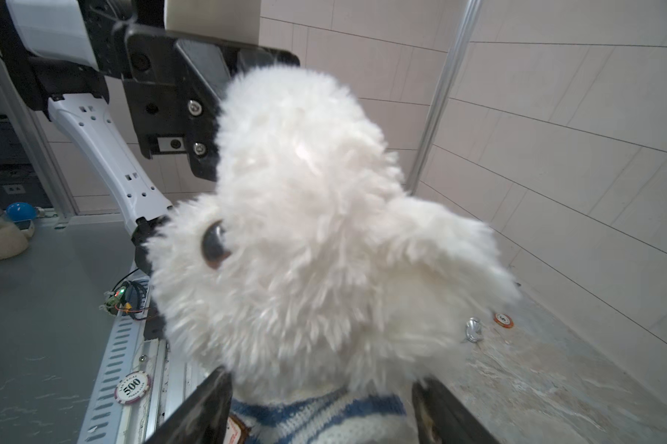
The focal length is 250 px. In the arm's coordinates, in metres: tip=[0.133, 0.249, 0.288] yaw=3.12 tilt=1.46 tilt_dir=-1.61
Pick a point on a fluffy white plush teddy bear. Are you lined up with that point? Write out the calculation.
Fluffy white plush teddy bear: at (315, 211)
Where the gripper would land if it went straight down: (312, 382)
Gap right in the picture ≈ -0.007 m
Gap up in the picture ≈ 0.004 m
Picture right, in the arm's axes = (cos(yaw), sin(yaw)) = (cos(3.12), sin(3.12)) = (-1.000, 0.022)
Picture up, in the arm's axes = (-sin(yaw), cos(yaw)) = (-0.022, -1.000)
Move = gap right × picture right + gap up × picture up = -0.007 × (-1.000, 0.022) + 0.004 × (-0.022, -1.000) = (0.007, -0.004) m
Target = tip + move = (0.133, 0.249) + (0.007, -0.004) = (0.140, 0.245) m
Distance to move = √(0.007² + (-0.004)²) = 0.008 m
Lined up (within 0.02 m)? 0.008 < 0.02, so yes
